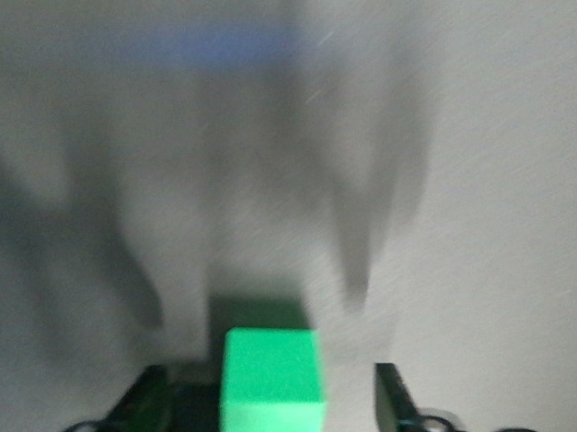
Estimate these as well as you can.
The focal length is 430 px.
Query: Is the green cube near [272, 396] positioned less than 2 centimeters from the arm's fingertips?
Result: No
